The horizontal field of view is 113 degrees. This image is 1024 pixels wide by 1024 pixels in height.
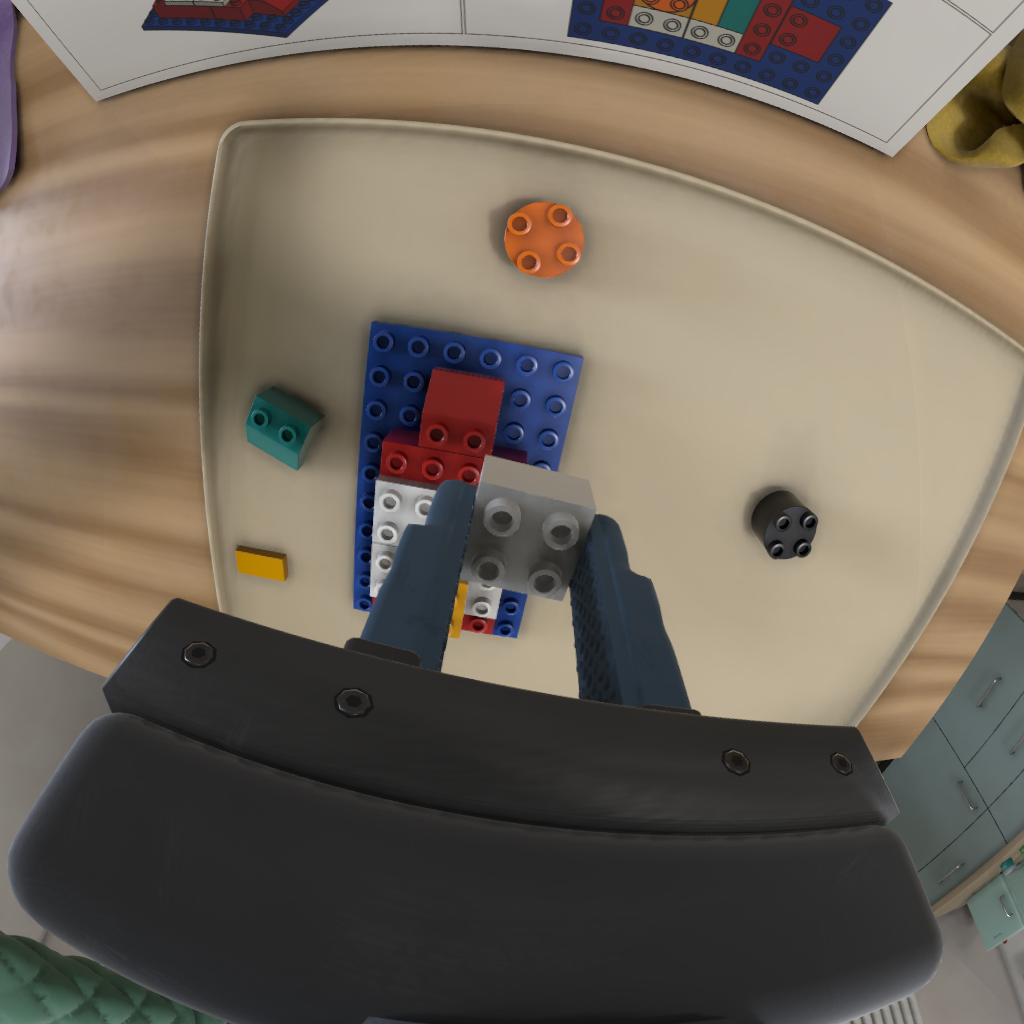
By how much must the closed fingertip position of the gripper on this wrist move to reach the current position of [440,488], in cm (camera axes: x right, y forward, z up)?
(-2.3, -1.3, 1.1)

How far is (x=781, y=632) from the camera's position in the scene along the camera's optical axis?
294 mm

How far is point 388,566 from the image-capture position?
239 millimetres

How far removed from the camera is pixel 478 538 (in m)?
0.141

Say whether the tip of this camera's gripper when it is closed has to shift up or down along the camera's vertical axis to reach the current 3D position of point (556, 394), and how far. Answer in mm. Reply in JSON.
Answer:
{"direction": "up", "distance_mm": 57}

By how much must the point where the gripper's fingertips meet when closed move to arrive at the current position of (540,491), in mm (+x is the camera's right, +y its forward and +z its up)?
(4, -16, 10)

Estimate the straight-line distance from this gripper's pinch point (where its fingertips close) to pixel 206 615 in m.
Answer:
0.103

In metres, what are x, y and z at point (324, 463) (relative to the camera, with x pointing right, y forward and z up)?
(-0.095, 0.252, 0.025)

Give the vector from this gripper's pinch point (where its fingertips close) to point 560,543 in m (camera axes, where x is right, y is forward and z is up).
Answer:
(0.009, -0.015, -0.004)

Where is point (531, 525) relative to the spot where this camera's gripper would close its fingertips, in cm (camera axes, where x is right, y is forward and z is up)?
(0.2, -1.4, 0.1)

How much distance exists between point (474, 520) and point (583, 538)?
1.18 inches

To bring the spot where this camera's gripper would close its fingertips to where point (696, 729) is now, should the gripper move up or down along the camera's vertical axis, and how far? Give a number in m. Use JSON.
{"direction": "down", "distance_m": 0.026}

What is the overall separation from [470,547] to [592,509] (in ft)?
0.115

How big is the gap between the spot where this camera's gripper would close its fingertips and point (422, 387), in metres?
0.102

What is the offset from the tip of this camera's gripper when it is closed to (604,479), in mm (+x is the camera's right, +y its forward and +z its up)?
(42, 99, 20)

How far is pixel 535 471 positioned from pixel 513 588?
0.034 meters

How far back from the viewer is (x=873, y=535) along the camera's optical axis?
0.855ft

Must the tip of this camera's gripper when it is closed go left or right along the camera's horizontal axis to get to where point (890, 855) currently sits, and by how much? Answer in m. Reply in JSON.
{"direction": "right", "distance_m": 0.048}

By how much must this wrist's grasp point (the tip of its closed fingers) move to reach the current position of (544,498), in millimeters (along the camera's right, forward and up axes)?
(5, -18, 8)

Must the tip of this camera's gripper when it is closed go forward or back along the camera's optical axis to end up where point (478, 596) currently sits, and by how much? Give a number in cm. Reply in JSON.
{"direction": "forward", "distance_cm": 9.4}
